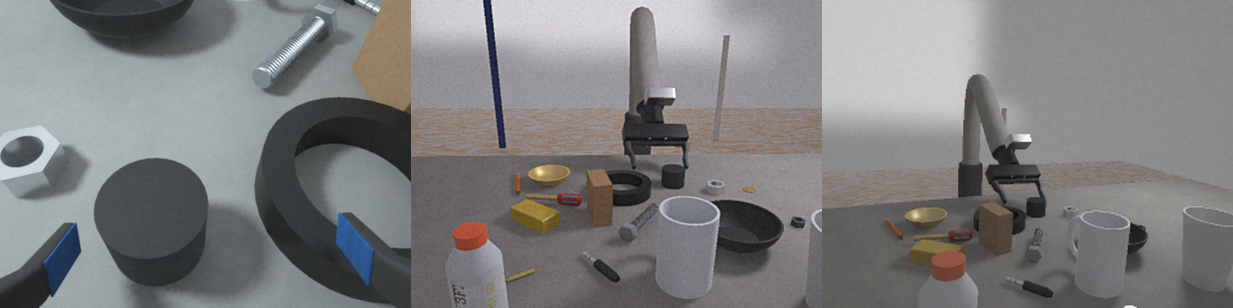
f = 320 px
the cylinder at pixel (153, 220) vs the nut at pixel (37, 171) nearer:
the cylinder
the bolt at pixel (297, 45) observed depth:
23 cm
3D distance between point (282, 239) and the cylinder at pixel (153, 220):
6 cm
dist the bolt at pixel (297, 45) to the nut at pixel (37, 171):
19 cm
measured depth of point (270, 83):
21 cm
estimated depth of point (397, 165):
19 cm
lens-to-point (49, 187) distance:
17 cm
